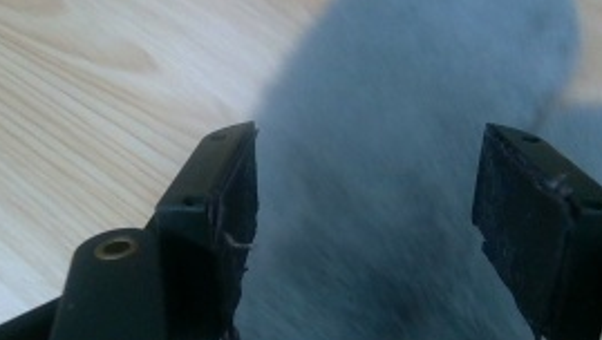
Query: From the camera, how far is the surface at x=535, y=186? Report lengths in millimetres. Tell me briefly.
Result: From the viewpoint of this photo, the surface at x=535, y=186 is 76 mm away.
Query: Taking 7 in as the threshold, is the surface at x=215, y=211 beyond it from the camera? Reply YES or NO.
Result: NO.
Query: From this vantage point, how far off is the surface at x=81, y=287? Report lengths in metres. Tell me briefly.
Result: The surface at x=81, y=287 has a depth from the camera of 0.063 m.
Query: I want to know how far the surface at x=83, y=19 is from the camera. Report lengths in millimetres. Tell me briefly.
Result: Looking through the camera, the surface at x=83, y=19 is about 188 mm away.
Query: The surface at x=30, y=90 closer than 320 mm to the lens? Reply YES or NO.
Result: YES.
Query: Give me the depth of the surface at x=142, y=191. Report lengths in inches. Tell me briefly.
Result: Measured from the camera, the surface at x=142, y=191 is 6.5 in away.
